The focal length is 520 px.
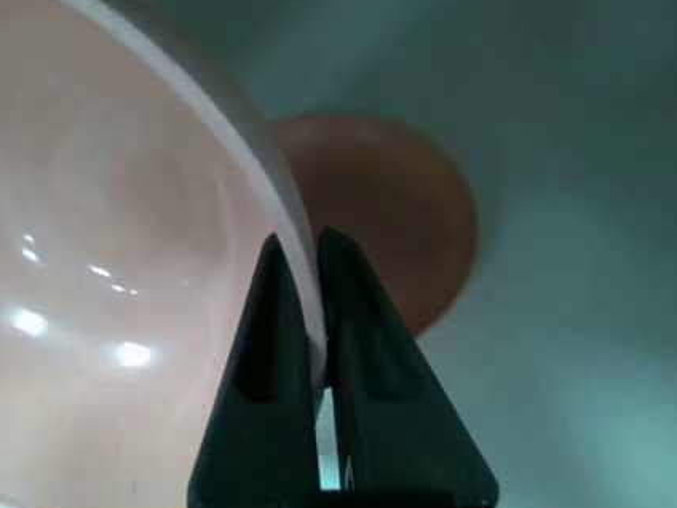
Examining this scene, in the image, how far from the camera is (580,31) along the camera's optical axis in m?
0.308

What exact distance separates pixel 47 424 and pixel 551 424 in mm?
177

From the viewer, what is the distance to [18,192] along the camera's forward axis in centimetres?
14.5

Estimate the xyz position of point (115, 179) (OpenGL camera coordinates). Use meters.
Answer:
(-0.062, 0.021, -0.138)

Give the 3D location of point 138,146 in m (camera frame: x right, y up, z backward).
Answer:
(-0.053, 0.028, -0.130)

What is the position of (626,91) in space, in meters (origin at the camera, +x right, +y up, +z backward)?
(0.145, 0.082, -0.280)

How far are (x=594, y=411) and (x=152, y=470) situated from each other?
160 mm

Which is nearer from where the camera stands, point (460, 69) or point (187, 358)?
point (187, 358)

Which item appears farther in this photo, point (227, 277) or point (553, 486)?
point (553, 486)

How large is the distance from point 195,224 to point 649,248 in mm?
193

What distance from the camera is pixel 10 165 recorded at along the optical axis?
0.462 ft

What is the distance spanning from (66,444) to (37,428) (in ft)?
0.037

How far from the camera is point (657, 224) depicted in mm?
237

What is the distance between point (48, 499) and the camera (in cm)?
13.8

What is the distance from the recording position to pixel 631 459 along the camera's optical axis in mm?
195

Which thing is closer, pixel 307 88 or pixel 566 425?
pixel 566 425

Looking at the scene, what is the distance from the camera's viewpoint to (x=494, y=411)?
0.683ft

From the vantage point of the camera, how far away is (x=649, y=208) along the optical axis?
242mm

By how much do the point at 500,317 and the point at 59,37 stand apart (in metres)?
0.190

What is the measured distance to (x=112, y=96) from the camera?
0.402ft

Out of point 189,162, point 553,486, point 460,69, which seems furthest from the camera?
point 460,69

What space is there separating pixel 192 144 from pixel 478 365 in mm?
149

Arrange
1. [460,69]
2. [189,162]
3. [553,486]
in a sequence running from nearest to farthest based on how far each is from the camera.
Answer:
1. [189,162]
2. [553,486]
3. [460,69]
